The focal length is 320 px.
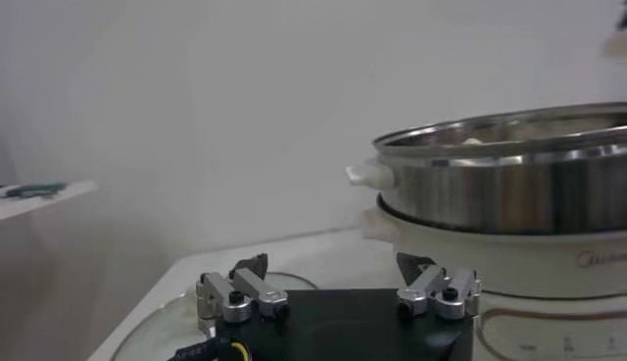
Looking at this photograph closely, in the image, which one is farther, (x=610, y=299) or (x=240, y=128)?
(x=240, y=128)

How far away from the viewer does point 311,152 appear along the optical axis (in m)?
0.701

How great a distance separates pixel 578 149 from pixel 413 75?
49.5cm

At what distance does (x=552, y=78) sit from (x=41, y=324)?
4.238 ft

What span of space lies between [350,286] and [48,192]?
1.613ft

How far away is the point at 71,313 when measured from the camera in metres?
0.763

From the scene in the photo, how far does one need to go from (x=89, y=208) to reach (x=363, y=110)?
0.641 m

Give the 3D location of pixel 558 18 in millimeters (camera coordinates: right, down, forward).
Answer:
(495, -337, 650)

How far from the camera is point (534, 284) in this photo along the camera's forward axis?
252 millimetres

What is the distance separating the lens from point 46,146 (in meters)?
0.673

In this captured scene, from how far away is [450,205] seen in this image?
10.80 inches

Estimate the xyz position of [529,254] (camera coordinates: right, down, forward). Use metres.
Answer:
(0.165, 0.055, 0.247)

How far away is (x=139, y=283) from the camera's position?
0.756 metres

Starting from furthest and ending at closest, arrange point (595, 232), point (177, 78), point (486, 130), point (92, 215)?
1. point (92, 215)
2. point (177, 78)
3. point (486, 130)
4. point (595, 232)

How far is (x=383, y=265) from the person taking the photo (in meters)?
0.553

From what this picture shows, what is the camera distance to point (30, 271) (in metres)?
0.734

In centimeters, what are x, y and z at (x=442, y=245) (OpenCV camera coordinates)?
(11.4, 5.6, 29.1)

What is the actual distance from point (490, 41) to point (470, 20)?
6.1cm

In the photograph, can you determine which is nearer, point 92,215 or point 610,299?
point 610,299

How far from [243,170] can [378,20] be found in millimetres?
417

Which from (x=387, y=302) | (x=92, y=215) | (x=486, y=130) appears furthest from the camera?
(x=92, y=215)

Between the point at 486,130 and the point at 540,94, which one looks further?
the point at 540,94

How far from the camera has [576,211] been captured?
0.741 feet
